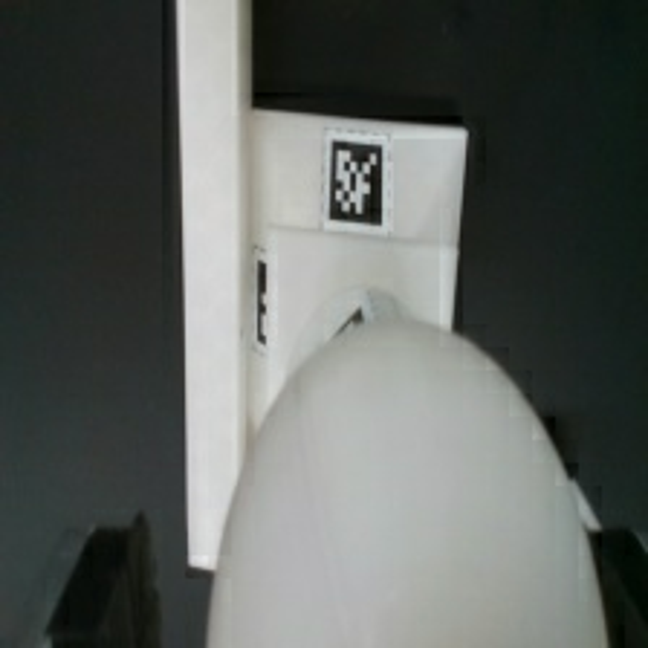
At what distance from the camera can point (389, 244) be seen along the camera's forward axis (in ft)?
0.430

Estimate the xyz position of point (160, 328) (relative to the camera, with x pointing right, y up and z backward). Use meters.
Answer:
(-0.074, -0.002, -0.202)

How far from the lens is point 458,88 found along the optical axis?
184 mm

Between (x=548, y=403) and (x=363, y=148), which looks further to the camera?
(x=548, y=403)

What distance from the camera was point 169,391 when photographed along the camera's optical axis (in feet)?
0.677

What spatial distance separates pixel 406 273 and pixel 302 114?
0.068m

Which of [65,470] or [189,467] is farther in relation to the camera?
[65,470]

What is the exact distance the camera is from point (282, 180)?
176 mm

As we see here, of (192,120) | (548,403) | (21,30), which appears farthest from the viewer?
(548,403)

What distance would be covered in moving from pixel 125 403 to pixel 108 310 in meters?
0.025

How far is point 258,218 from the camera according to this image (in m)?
0.180

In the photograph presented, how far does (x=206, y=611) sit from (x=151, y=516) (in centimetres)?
3.8

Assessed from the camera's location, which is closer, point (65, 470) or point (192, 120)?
point (192, 120)

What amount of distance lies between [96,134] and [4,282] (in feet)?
0.190

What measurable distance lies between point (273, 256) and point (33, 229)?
12.7 cm

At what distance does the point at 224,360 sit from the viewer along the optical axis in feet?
0.567

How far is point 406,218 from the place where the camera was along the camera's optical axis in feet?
0.567

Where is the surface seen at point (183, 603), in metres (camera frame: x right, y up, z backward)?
(-0.071, -0.078, -0.224)

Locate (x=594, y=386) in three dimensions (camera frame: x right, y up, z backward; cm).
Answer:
(11.8, -1.7, -20.4)

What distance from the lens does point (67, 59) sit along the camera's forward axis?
0.183m

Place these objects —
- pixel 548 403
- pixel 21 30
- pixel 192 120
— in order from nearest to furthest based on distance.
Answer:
1. pixel 192 120
2. pixel 21 30
3. pixel 548 403

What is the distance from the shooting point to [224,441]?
0.179m
